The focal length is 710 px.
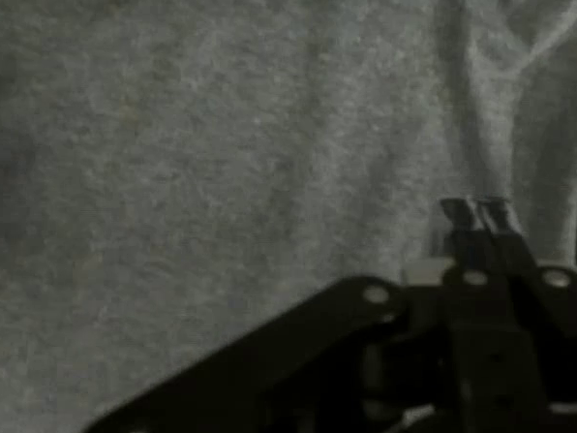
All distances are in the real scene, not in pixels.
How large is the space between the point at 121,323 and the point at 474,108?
17.0 cm

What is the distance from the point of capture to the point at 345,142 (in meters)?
0.291

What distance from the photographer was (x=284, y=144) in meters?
0.289

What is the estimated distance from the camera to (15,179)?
28.5cm

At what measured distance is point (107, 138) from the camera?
0.283m

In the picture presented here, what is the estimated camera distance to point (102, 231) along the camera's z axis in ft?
0.951

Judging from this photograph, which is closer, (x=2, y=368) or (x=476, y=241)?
(x=476, y=241)

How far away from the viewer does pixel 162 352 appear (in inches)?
12.09

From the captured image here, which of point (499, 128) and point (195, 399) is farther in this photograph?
point (499, 128)

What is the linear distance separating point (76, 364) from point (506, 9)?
22.9 centimetres

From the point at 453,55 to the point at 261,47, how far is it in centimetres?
7.8

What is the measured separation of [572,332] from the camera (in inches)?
4.12

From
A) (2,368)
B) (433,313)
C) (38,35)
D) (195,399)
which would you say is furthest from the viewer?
(2,368)

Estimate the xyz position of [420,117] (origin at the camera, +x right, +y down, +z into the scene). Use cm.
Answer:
(5.5, -4.1, 28.9)

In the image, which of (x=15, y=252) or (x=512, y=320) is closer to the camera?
(x=512, y=320)

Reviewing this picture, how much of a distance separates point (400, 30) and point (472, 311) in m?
0.187

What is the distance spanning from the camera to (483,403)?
0.286 feet

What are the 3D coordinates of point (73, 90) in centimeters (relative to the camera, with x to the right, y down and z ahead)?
(-8.2, -4.9, 28.0)

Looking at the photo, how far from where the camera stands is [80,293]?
0.297m

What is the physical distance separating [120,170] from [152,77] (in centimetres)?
3.9

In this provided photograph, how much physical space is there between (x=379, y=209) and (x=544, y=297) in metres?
0.181

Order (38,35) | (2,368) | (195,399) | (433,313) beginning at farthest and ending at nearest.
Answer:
(2,368), (38,35), (433,313), (195,399)

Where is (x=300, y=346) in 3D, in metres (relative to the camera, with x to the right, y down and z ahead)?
(0.002, 0.019, 0.107)
